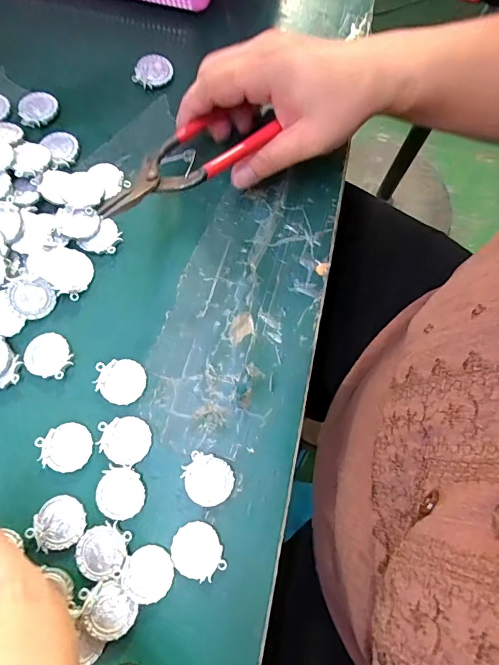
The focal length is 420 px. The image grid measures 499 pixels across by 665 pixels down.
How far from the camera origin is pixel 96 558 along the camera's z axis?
0.23m

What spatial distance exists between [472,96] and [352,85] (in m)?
0.09

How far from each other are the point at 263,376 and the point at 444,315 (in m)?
0.11

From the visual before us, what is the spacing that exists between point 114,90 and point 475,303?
0.29 metres

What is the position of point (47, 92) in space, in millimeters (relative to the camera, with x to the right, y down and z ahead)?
(-150, -179, 314)

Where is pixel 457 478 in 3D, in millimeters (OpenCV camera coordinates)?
(89, 62, 180)

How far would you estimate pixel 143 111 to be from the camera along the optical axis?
312 mm

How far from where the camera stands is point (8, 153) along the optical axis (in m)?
0.28

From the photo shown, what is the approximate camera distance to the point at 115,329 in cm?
27.3

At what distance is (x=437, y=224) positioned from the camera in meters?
1.05

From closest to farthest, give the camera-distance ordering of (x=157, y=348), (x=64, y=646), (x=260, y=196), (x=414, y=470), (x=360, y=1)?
(x=64, y=646)
(x=414, y=470)
(x=157, y=348)
(x=260, y=196)
(x=360, y=1)

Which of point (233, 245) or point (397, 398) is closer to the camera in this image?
point (397, 398)

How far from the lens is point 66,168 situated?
298mm

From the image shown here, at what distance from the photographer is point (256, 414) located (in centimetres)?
25.9

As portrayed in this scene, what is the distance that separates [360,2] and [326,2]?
0.03 meters

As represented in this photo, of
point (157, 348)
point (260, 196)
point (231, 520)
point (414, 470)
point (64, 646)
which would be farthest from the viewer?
point (260, 196)

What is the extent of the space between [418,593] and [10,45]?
0.44 m

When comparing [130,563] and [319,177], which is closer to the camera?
[130,563]

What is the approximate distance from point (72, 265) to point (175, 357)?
0.09 m

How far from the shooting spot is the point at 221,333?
271mm

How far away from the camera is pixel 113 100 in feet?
1.04

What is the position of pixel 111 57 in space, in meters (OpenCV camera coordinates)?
(-0.107, -0.213, 0.328)

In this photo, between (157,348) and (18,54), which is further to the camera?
(18,54)
